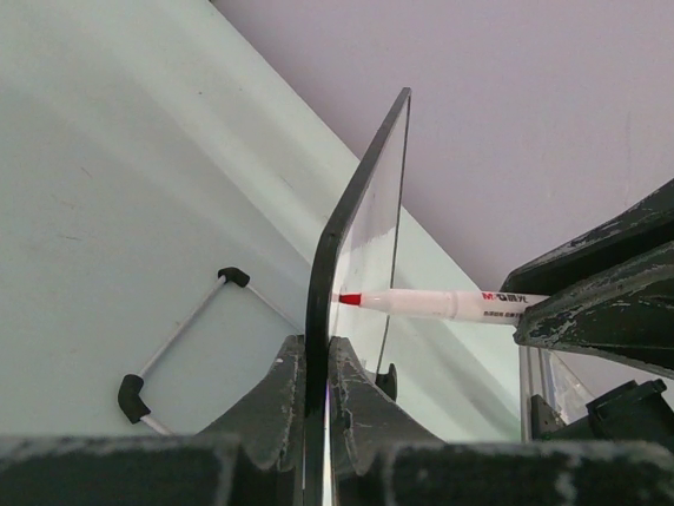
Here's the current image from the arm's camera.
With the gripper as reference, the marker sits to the right.
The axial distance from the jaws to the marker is 1.3 centimetres.
